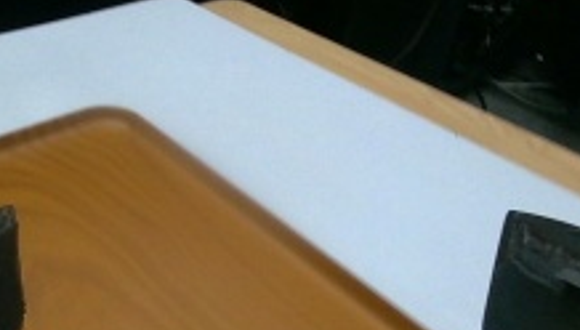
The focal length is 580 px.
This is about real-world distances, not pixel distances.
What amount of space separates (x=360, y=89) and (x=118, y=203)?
0.279m

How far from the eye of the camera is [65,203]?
37.0 cm

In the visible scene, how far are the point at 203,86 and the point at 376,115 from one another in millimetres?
157

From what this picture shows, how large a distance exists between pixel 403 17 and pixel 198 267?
1498mm

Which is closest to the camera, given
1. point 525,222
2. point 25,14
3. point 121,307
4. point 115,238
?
point 525,222

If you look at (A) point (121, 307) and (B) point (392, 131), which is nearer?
(A) point (121, 307)

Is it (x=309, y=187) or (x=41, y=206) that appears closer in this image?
(x=41, y=206)

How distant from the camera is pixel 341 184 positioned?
1.433ft

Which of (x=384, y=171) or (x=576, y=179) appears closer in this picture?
(x=384, y=171)

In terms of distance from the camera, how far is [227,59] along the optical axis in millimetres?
591

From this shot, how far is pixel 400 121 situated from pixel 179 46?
0.237m

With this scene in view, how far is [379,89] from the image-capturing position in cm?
62.3

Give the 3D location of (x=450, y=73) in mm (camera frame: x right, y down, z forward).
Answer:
(476, -274, 1883)

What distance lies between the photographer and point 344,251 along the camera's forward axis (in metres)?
0.376

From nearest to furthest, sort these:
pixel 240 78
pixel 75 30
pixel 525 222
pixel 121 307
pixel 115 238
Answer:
pixel 525 222 < pixel 121 307 < pixel 115 238 < pixel 240 78 < pixel 75 30

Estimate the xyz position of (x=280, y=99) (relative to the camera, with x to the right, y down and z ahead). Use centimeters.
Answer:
(-1.0, -5.8, 53.4)

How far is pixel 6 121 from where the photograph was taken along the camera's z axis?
44.7 centimetres

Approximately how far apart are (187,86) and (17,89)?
153 mm

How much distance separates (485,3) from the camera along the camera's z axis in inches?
75.62

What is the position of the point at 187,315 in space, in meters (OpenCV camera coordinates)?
(-0.056, 0.083, 0.309)

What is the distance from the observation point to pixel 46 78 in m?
0.514

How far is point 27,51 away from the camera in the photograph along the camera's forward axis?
0.553m

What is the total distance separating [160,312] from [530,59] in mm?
2195
